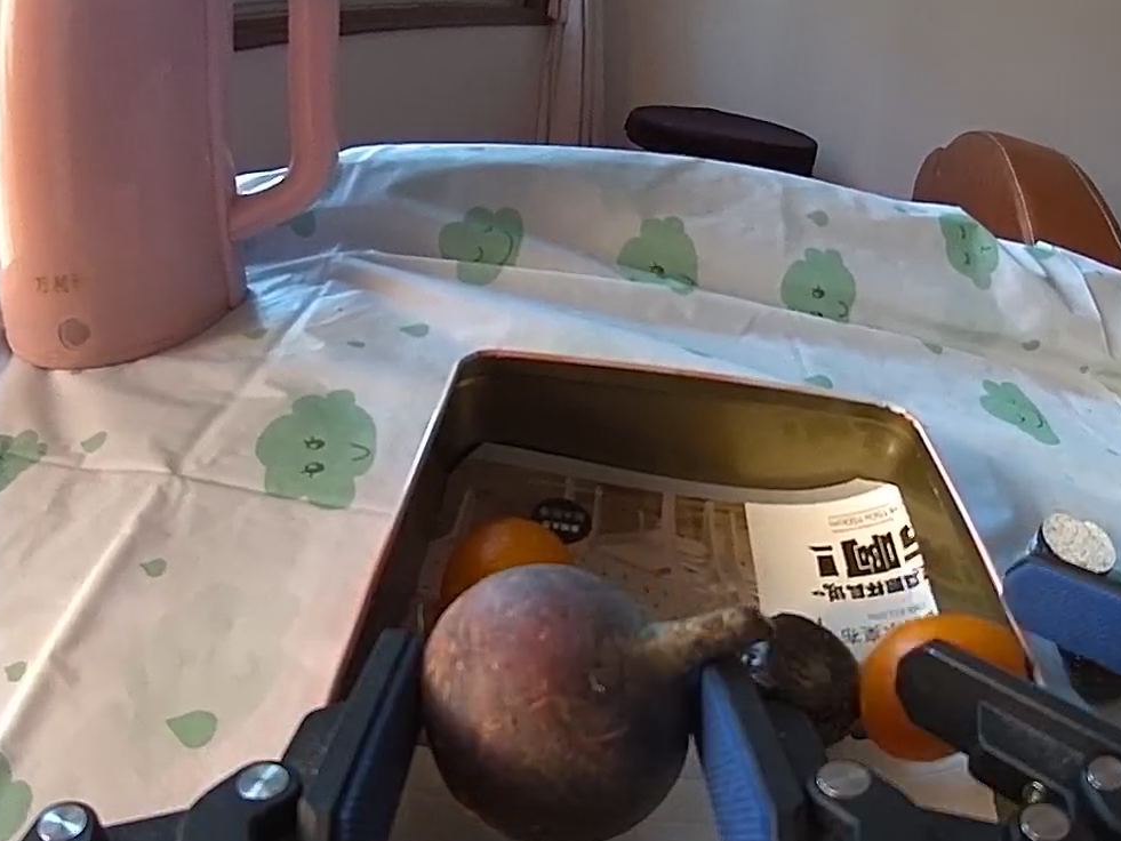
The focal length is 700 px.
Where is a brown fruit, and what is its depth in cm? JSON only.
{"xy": [560, 706], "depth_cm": 9.4}
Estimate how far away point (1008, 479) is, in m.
0.256
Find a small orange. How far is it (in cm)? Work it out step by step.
Pixel: (490, 546)
Opposite edges: (444, 572), (554, 534)
Apparent size = sqrt((554 - 444)^2 + (572 - 534)^2) = 116 px
True size: about 2.9 cm
Depth = focal length * true size / apparent size = 700 * 2.9 / 116 = 17.5 cm
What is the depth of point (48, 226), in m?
0.239
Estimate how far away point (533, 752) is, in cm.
9.3
